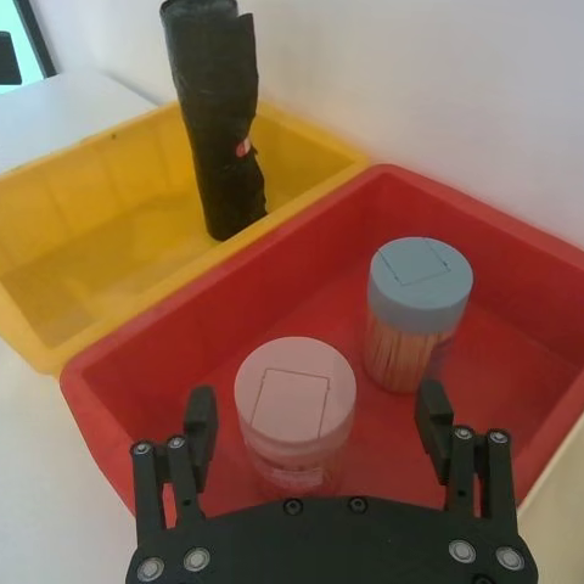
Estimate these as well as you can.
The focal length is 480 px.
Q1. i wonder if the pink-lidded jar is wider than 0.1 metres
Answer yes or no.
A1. no

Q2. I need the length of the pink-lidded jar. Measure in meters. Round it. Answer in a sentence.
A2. My estimate is 0.07 metres.

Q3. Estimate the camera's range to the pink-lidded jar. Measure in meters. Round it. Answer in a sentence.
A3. The camera is 0.19 metres from the pink-lidded jar.

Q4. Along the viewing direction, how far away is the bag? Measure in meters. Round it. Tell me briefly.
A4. Depth: 0.29 metres.

